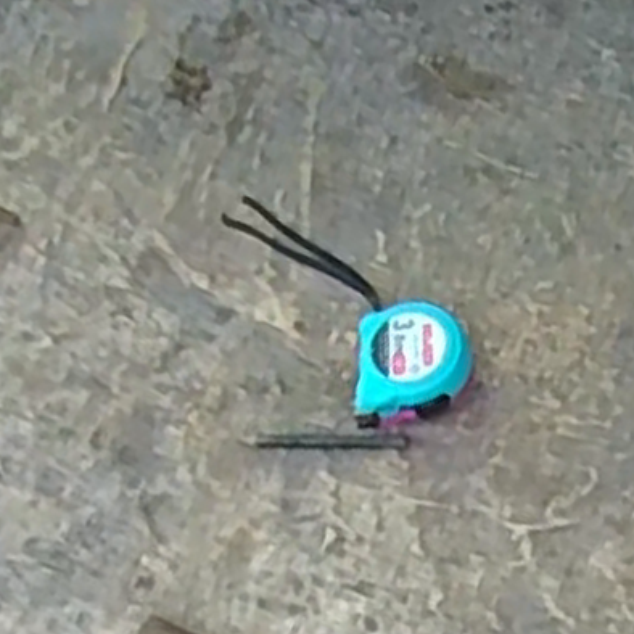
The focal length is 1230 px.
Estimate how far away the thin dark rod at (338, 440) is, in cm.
64.3
